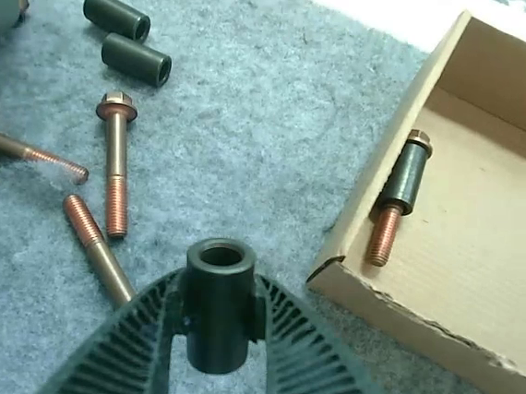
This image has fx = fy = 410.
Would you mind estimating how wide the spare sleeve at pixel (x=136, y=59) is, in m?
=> 0.018 m
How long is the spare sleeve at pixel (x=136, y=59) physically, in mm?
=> 38 mm
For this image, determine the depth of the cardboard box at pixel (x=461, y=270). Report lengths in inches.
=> 8.2 in
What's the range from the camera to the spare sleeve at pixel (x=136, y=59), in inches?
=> 8.8 in
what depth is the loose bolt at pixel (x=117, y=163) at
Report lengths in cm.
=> 20.4 cm
